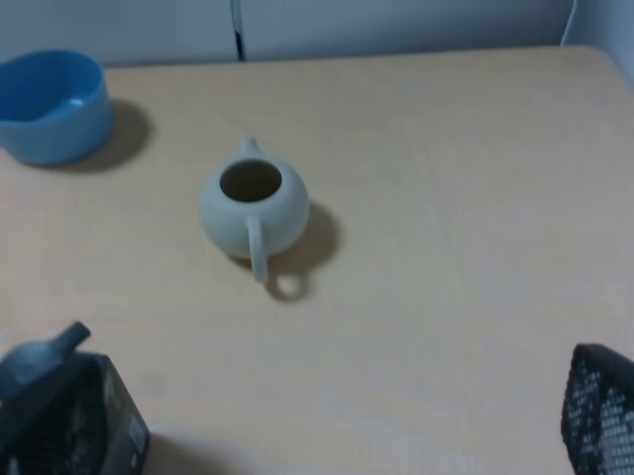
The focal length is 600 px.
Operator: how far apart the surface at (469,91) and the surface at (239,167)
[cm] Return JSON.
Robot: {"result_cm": 28.3}
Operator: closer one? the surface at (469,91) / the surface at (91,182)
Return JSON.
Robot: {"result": "surface at (91,182)"}
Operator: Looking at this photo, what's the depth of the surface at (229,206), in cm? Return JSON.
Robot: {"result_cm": 44.1}
